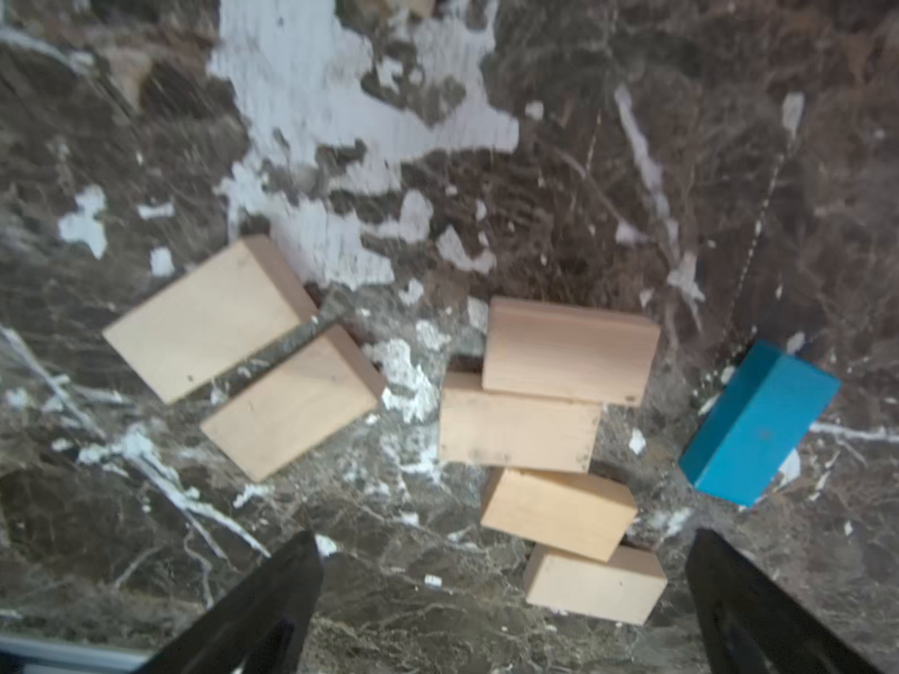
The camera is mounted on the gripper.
the teal rectangular block size along longest axis	60 mm
the loose column depth from viewpoint	143 mm
the teal rectangular block depth estimate	145 mm
the teal rectangular block seen at (758, 423) / the loose column seen at (519, 429) distance	92 mm
